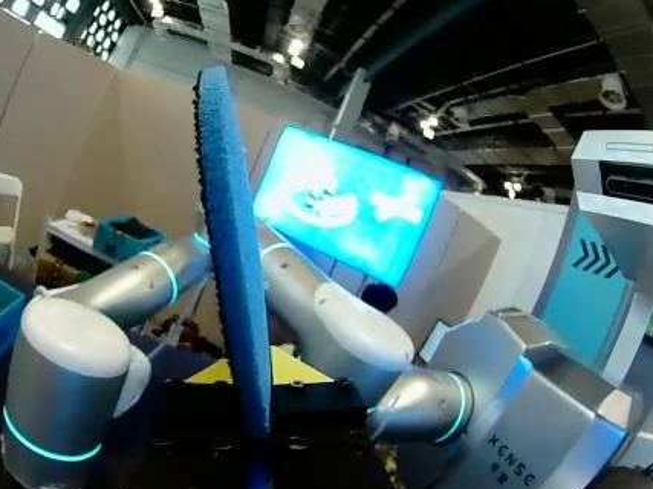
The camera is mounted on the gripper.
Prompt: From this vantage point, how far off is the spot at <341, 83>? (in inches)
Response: About 295.6in.

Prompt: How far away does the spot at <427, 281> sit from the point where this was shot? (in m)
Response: The camera is 2.492m from the spot at <427, 281>.

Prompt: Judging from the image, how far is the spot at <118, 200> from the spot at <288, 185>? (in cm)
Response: 142.0cm or so.

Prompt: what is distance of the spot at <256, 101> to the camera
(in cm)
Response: Estimated at 741.6cm.

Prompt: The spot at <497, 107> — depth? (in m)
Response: Somewhere near 5.670m.

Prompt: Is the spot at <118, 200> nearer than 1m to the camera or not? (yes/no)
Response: No

